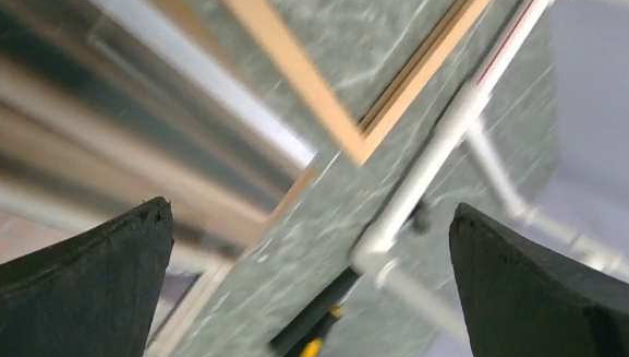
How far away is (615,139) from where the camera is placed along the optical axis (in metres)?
0.729

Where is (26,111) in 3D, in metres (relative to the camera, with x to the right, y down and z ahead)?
(-0.143, -0.033, 0.235)

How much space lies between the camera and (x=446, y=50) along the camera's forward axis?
0.428m

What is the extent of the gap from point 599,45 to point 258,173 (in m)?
0.484

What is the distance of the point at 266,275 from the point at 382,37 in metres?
0.237

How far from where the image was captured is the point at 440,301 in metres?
0.458

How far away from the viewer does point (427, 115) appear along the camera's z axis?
1.643 feet

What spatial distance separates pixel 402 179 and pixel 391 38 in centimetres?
17.8

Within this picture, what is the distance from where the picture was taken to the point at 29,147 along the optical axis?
0.245 metres

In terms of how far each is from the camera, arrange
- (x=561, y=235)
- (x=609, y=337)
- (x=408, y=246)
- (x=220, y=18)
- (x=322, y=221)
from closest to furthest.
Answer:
(x=609, y=337), (x=220, y=18), (x=322, y=221), (x=408, y=246), (x=561, y=235)

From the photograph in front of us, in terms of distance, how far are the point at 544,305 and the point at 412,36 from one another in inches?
14.65

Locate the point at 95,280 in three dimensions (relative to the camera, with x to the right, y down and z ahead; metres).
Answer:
(-0.046, 0.021, 0.102)

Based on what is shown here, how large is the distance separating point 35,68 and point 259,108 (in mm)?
145

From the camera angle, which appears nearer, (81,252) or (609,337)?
(609,337)

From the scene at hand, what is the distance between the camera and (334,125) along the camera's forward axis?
37.1 cm

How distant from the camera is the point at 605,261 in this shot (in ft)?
2.298

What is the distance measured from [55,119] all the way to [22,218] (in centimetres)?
5.9

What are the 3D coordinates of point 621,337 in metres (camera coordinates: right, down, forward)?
(0.041, 0.021, 0.061)

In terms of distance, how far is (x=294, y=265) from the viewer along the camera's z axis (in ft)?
1.525

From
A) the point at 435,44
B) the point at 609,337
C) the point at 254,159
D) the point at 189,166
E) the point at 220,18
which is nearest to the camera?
the point at 609,337

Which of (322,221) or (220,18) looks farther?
(322,221)

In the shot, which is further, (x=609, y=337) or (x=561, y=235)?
(x=561, y=235)

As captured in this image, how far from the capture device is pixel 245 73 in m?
0.315
